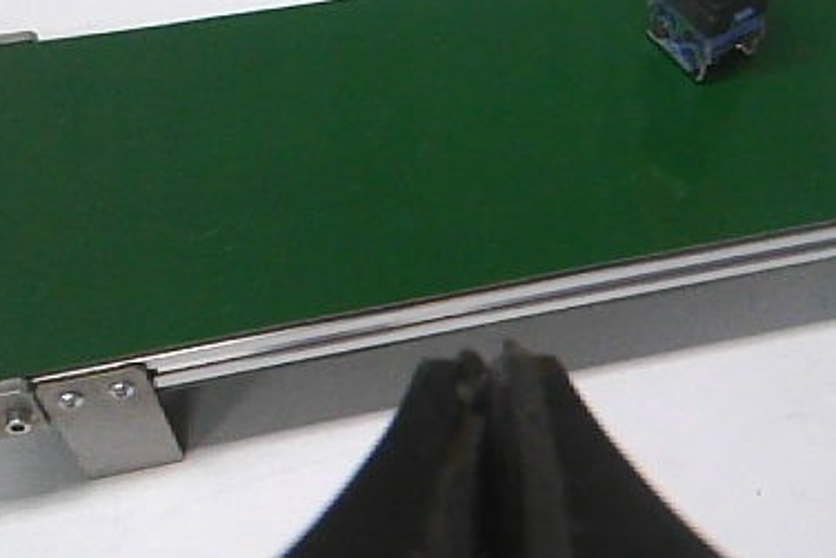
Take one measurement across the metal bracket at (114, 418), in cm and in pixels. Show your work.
Actual size ≈ 3.2 cm
Edge pixels: (58, 431), (160, 409)
Size in the image = √((160 − 58)² + (431 − 409)²) = 104 px
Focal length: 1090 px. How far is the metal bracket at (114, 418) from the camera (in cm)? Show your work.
Distance = focal length × actual size ÷ size in the image = 1090 × 3.2 ÷ 104 = 33.5 cm
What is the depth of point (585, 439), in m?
0.098
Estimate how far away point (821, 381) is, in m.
0.418
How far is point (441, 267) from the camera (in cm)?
36.3
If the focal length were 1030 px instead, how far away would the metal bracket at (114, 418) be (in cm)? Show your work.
Distance = focal length × actual size ÷ size in the image = 1030 × 3.2 ÷ 104 = 31.7 cm
